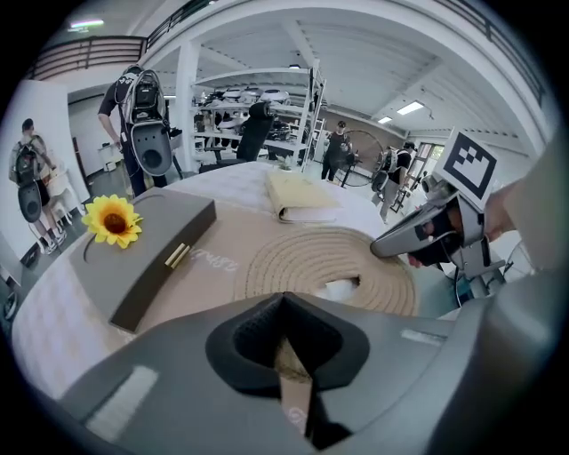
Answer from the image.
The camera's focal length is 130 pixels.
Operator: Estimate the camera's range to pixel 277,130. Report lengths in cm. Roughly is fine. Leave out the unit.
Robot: 148
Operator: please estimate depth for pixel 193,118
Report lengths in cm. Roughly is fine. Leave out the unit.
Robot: 162
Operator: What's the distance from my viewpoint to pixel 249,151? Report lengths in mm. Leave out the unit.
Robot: 1175
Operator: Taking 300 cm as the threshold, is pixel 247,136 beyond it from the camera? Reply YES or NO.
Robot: NO
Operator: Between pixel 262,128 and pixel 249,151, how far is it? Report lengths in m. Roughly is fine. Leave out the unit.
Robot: 0.25
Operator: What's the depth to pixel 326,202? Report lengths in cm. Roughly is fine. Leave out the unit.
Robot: 31
